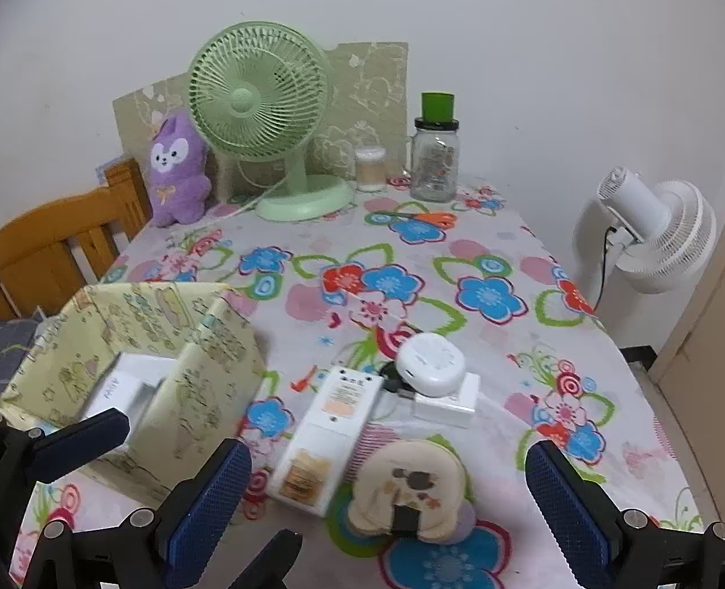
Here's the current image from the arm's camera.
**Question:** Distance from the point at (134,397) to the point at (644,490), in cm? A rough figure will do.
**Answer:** About 43cm.

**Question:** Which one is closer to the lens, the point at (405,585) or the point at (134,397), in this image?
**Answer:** The point at (405,585) sits closer.

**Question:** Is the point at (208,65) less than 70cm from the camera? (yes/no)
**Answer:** yes

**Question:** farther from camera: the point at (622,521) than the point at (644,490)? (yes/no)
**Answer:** no

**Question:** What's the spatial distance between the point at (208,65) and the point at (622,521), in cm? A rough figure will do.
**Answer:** They're about 56cm apart.

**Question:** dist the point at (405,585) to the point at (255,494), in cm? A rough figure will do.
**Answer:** approx 12cm

